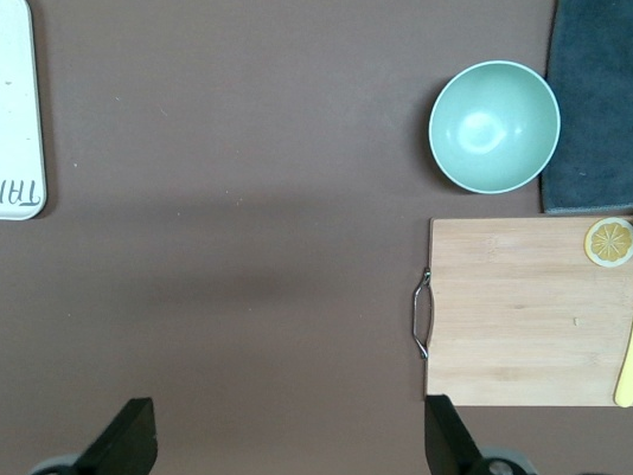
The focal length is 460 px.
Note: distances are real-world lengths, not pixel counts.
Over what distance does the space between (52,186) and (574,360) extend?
66.2cm

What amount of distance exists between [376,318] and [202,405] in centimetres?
25.2

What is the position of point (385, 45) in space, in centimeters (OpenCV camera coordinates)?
(7.6, -21.2, 50.2)

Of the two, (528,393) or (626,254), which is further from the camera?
(528,393)

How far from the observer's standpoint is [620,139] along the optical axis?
1.656ft

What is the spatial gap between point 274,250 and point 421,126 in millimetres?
223

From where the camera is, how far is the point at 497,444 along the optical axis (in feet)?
1.888

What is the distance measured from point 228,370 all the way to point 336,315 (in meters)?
0.155

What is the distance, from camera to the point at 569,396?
1.820 ft

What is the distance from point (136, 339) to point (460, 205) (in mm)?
430

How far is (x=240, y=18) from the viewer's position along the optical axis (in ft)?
1.653

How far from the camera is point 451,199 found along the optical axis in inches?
20.86

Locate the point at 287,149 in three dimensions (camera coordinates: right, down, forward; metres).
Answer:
(-0.033, -0.101, 0.528)

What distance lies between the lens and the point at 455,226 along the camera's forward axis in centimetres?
52.5

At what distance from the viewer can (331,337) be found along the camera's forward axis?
566 millimetres

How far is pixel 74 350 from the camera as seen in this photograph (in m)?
0.585

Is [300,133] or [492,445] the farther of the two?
[492,445]

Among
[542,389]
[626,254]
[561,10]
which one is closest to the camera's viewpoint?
[561,10]

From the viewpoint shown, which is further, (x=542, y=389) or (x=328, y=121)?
(x=542, y=389)

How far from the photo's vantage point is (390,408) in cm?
57.9

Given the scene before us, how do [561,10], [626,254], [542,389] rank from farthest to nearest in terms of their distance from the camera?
[542,389] → [626,254] → [561,10]

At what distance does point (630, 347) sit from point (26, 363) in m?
0.751

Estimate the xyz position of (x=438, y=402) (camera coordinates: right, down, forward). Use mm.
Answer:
(38, 51, 141)
